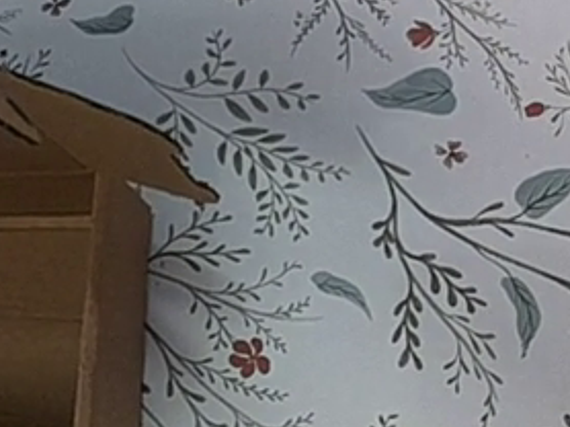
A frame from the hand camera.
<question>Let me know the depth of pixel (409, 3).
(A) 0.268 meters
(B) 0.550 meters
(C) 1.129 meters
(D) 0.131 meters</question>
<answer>(A)</answer>
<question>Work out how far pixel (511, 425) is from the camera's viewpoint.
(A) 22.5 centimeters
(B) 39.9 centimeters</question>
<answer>(A)</answer>
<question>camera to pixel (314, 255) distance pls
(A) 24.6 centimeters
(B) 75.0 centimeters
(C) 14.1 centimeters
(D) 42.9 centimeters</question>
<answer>(A)</answer>
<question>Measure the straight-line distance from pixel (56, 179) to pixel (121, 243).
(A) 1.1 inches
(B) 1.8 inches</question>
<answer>(A)</answer>
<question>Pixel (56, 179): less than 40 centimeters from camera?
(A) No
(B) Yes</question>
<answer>(B)</answer>
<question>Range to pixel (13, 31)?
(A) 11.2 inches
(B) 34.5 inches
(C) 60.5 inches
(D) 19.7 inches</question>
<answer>(A)</answer>
